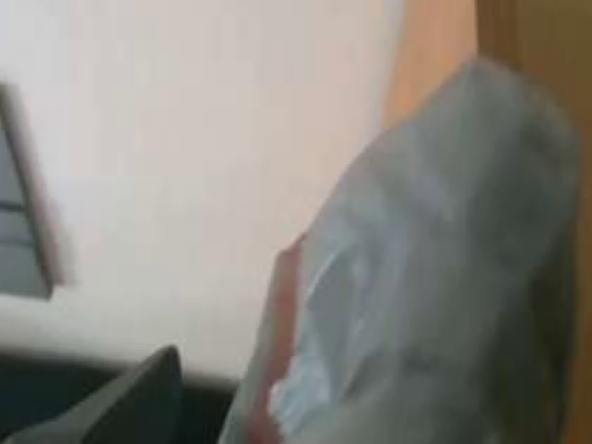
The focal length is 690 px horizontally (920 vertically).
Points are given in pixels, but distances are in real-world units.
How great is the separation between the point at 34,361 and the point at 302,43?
1.269 ft

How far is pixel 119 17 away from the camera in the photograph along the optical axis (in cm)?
42.0

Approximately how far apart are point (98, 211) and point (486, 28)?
387 mm

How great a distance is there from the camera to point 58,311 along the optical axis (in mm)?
619

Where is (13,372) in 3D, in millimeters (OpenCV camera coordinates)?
(-249, 102, 659)

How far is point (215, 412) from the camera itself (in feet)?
2.178

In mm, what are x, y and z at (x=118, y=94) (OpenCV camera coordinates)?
(-107, -59, 456)

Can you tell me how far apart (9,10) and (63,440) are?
1.212 ft

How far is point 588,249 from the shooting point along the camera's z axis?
16.3cm

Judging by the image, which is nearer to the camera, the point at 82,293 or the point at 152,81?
the point at 152,81

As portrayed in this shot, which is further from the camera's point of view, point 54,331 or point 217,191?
point 54,331

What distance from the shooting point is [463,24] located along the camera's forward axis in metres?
0.213

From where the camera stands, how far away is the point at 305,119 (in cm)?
44.8

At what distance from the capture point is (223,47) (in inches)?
16.62

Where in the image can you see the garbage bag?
[407,431]

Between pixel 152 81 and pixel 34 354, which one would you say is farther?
pixel 34 354

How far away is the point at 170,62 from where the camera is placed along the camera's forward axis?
0.435m

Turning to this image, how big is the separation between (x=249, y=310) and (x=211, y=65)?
0.201 m
